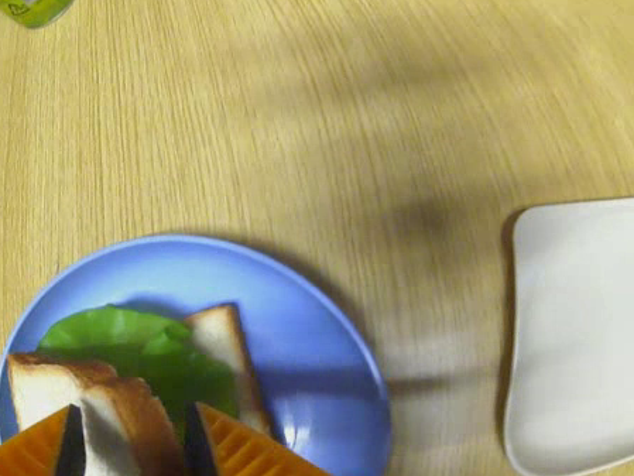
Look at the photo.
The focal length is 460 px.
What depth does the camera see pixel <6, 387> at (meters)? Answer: 0.199
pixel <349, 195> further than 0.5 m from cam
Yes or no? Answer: No.
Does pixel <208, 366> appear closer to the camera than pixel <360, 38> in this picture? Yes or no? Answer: Yes.
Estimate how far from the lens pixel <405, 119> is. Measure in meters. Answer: 0.226
